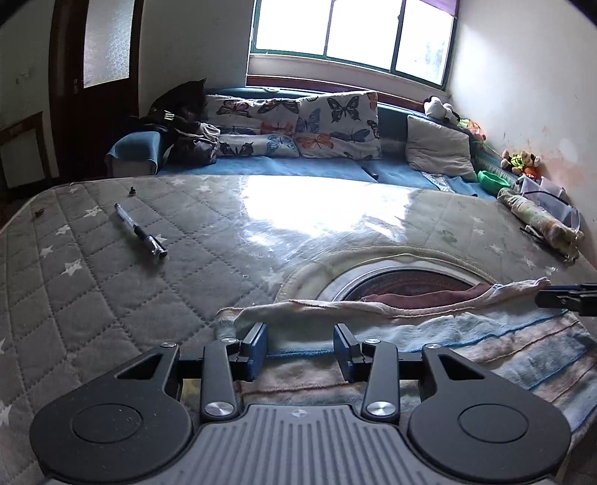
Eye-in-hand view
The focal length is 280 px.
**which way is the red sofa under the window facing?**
The sofa under the window is blue, not red, and it faces toward the camera.

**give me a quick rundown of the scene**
The gripper is over a table with a grey quilted, star-patterned cover, with a striped cloth lying right in front of the jaws and a pen off to the left. Behind the table is a sofa with patterned cushions and some stuffed toys, under a bright window. There's a dark door frame with a glass panel at the back left.

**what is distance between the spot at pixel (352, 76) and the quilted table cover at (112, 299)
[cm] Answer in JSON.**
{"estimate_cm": 268}

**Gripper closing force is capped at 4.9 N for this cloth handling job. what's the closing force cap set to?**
The gripper closing force is capped at 4.9 N.

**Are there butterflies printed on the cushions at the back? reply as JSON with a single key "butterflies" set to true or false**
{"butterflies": true}

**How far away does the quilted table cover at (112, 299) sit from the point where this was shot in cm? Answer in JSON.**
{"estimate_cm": 20}

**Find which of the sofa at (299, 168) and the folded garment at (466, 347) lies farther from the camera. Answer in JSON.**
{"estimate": "sofa"}

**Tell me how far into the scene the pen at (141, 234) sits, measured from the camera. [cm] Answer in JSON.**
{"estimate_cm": 26}

